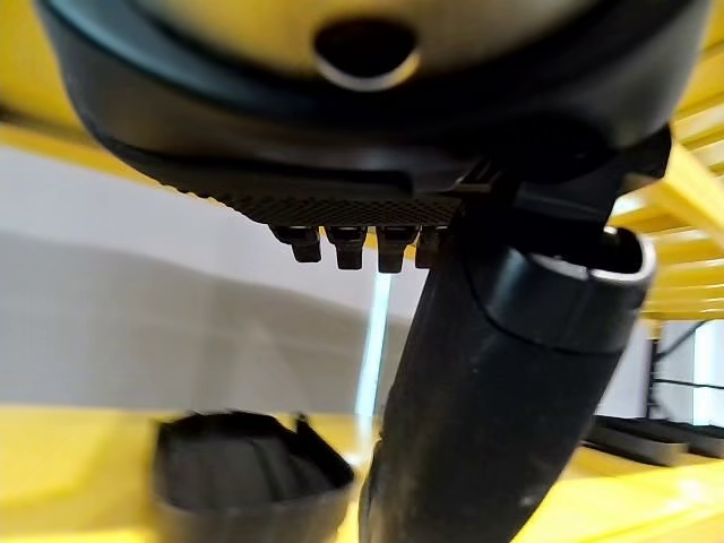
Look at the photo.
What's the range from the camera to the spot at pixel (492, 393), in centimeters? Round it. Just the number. 8
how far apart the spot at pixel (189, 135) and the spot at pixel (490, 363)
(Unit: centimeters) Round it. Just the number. 7
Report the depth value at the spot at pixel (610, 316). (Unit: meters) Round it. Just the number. 0.07
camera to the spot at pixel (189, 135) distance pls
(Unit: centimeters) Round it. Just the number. 6
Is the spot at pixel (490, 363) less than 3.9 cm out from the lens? Nope.
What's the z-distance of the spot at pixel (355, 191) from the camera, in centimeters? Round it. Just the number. 7
